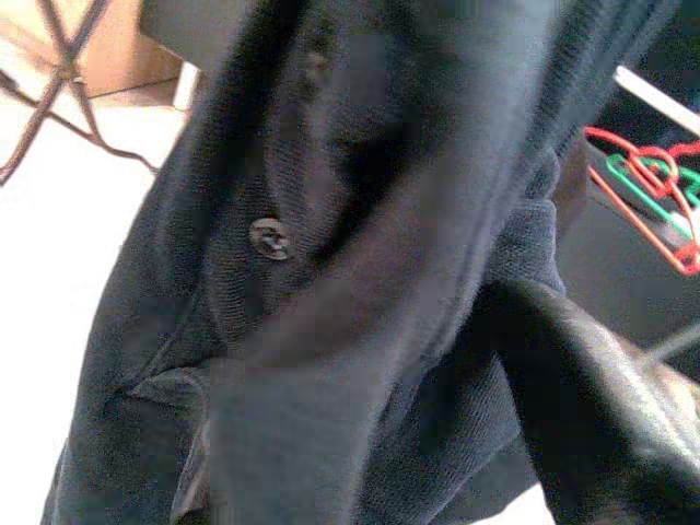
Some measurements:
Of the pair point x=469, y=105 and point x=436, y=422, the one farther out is point x=436, y=422.
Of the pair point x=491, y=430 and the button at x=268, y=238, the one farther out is point x=491, y=430.
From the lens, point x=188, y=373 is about 3.8 inches away.
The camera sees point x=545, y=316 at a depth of 3.1 inches.
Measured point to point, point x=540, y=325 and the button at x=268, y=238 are 2.0 inches apart.
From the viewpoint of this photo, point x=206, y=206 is 3.3 inches away.
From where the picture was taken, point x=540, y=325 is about 3.0 inches away.
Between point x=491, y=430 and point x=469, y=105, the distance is 2.9 inches.
